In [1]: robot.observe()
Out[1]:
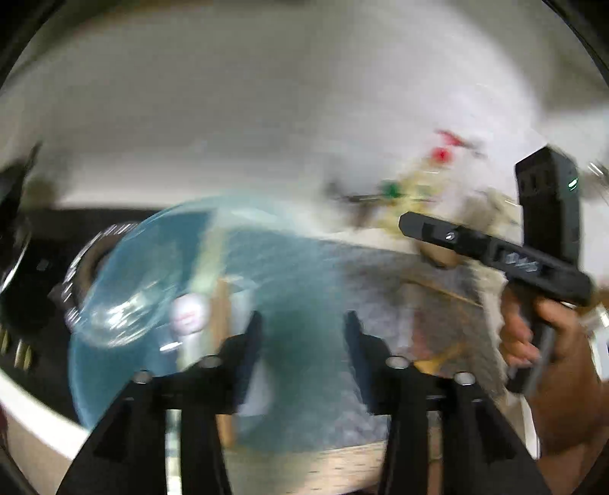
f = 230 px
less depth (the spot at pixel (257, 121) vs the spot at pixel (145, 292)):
spot at pixel (145, 292)
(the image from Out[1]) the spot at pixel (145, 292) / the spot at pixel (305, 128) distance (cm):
39.2
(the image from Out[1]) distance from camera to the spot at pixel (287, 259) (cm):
40.1
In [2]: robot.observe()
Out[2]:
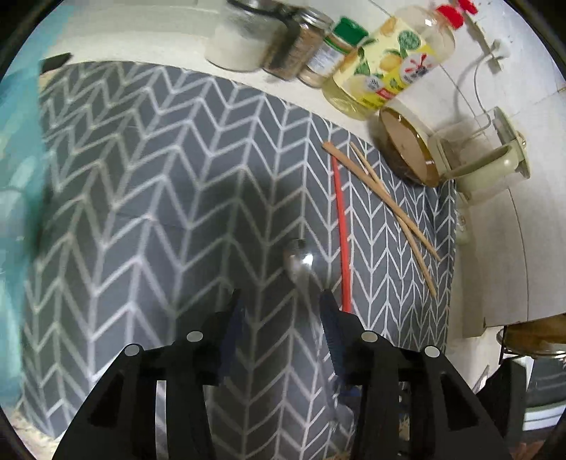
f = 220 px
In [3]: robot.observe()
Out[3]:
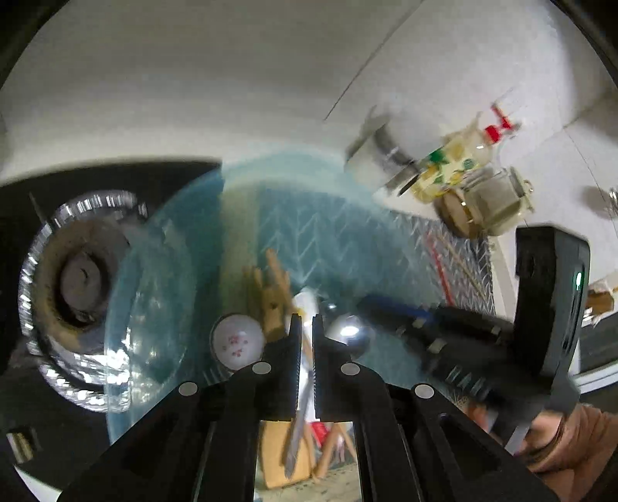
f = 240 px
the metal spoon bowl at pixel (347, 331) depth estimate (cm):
22.8
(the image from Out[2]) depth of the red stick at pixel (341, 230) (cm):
19.2
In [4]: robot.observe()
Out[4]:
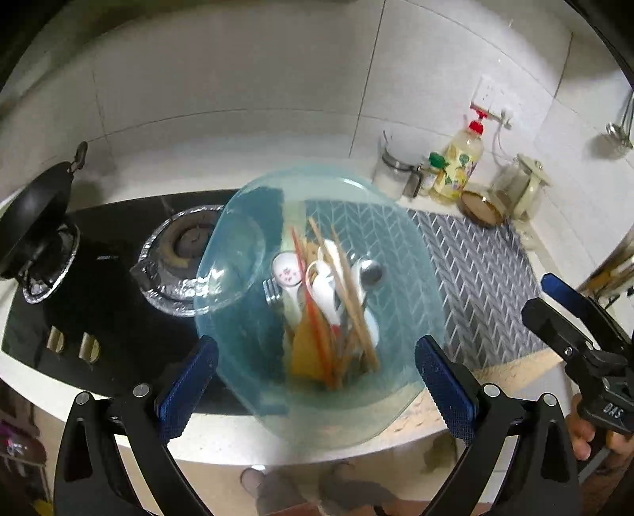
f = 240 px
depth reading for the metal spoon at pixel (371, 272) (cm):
34.2
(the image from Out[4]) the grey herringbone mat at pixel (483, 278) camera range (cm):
42.4
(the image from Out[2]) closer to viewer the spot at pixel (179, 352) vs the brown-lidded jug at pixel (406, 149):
spot at pixel (179, 352)
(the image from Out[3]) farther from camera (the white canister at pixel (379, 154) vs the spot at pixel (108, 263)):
white canister at pixel (379, 154)
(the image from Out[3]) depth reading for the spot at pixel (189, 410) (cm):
5.4
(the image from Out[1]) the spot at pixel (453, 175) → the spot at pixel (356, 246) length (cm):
34.2
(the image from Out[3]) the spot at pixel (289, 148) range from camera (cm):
35.5
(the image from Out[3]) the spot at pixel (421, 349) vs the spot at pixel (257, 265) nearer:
spot at pixel (421, 349)
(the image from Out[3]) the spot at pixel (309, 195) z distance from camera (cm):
33.2
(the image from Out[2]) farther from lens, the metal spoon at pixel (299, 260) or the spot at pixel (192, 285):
metal spoon at pixel (299, 260)
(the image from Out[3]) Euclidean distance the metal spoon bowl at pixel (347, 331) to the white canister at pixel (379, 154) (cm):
25.7
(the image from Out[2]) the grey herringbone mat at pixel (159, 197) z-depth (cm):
13.2
